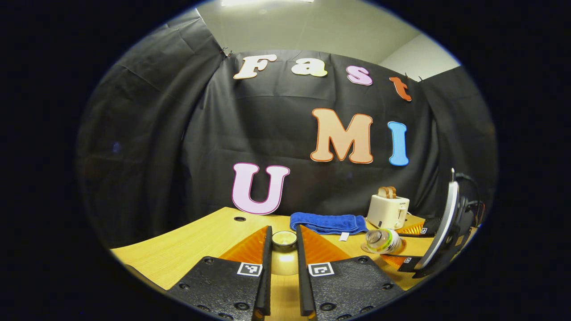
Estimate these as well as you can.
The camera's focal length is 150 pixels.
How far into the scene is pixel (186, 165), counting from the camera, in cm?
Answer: 61
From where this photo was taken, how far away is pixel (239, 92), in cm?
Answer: 78
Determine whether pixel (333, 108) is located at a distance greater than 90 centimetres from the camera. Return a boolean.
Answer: False
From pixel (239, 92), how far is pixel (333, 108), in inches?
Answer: 23
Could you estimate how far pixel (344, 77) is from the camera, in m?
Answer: 0.71
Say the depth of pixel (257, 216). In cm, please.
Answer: 62
